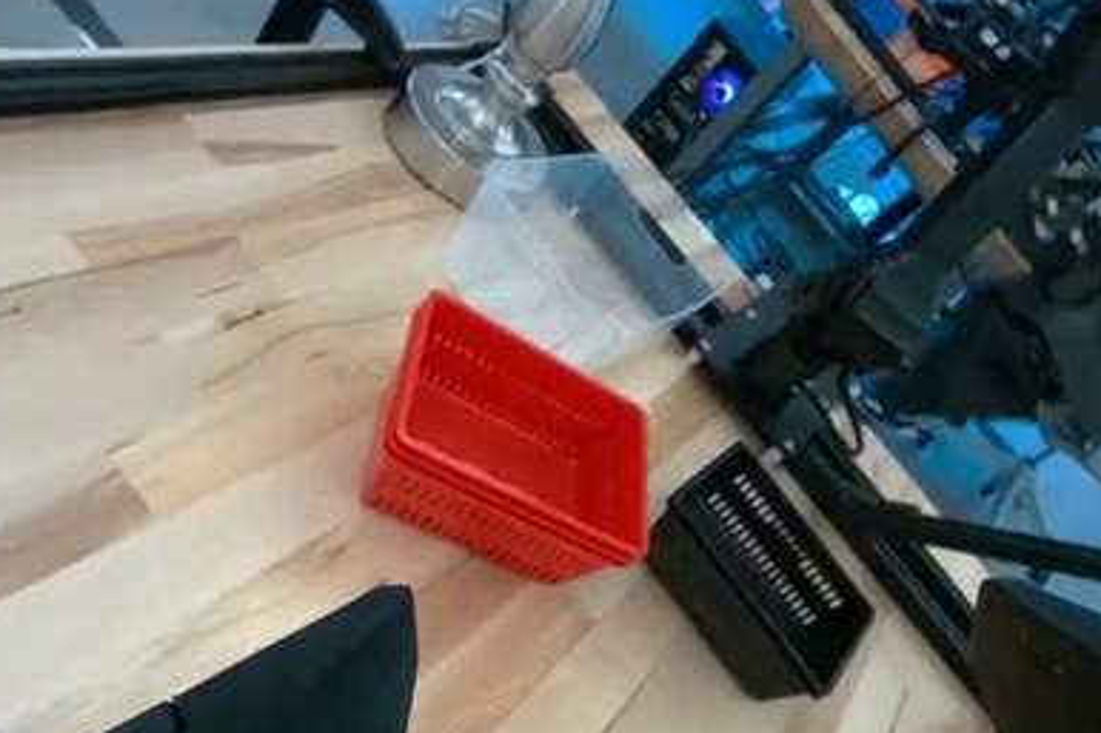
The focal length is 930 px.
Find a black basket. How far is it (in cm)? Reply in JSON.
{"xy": [794, 640], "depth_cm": 61.7}
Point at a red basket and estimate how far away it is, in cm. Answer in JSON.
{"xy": [509, 454], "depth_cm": 57.1}
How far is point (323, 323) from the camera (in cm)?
53.9
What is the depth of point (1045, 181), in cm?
64.4
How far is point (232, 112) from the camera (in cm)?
58.4
